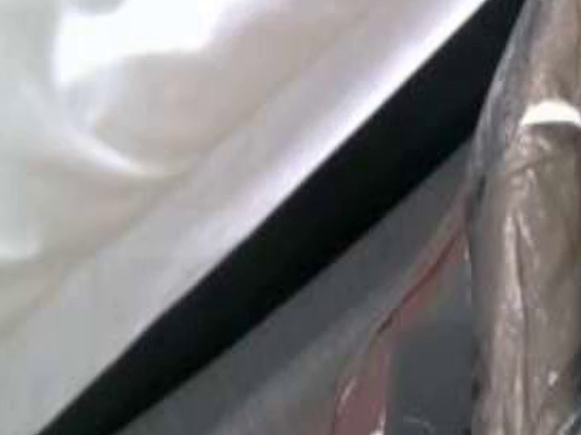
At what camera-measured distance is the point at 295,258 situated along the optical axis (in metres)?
0.459

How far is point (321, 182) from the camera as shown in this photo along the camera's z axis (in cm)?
43.3

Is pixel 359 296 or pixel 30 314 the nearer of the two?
pixel 30 314

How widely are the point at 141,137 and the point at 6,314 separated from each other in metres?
0.080

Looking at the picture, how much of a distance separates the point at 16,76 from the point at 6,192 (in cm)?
3.5

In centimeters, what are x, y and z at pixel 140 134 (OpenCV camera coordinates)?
(-6.1, -2.6, 31.7)

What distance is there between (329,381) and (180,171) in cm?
17.9

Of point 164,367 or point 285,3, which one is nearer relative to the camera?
point 285,3

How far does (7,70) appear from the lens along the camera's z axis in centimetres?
28.5

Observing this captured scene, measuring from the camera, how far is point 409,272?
47.7cm

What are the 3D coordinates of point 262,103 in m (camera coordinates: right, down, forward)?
(-0.011, -0.040, 0.342)

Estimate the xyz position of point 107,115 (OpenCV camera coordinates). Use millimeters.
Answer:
(-72, -31, 307)

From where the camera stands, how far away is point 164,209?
34.3 centimetres

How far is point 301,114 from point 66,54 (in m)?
0.108

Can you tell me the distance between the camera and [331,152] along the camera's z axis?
36.1cm

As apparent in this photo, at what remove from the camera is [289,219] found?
436 millimetres

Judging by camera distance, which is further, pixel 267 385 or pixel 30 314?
pixel 267 385

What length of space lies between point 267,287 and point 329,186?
66mm

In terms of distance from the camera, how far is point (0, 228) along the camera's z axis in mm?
302

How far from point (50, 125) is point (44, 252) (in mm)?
43

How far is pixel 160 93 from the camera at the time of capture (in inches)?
12.32
